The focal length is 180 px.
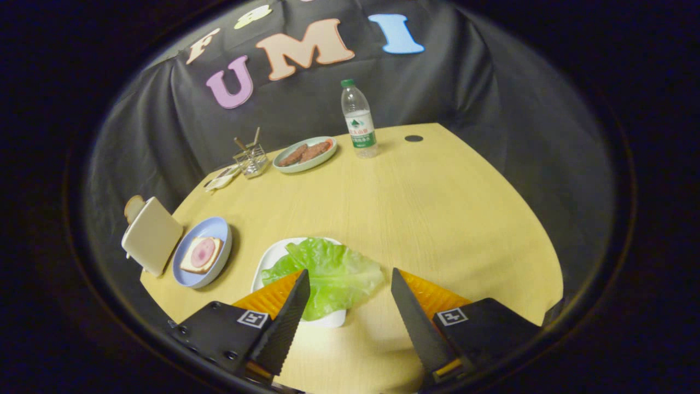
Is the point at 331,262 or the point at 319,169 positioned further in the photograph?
the point at 319,169

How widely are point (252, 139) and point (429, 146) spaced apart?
842mm

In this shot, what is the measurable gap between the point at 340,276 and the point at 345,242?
7.5cm

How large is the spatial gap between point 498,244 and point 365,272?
20.1cm

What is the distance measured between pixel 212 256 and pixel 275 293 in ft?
0.953

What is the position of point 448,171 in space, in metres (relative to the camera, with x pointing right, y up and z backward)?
(0.205, 0.082, -0.353)

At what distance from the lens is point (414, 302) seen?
0.092 m

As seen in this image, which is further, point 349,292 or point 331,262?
point 331,262

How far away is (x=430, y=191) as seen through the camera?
1.044 feet

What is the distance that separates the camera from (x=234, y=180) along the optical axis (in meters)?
0.576

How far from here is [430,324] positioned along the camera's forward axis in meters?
0.065

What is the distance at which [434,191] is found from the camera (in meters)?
0.314

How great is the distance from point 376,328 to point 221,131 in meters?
1.138

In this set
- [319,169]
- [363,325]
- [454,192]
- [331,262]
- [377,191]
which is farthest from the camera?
[319,169]

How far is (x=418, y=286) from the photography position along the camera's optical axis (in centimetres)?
11.1

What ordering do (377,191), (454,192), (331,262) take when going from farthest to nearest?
(377,191) > (454,192) > (331,262)

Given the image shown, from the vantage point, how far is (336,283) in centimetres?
19.5

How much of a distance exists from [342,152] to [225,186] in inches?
18.60

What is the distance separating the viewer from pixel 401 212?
29.4cm

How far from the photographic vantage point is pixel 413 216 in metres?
0.280

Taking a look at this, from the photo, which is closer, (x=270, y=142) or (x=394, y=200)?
(x=394, y=200)

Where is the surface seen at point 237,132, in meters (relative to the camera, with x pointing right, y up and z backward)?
(-0.629, 0.437, -0.734)

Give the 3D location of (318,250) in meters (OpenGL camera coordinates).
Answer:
(-0.049, -0.071, -0.227)
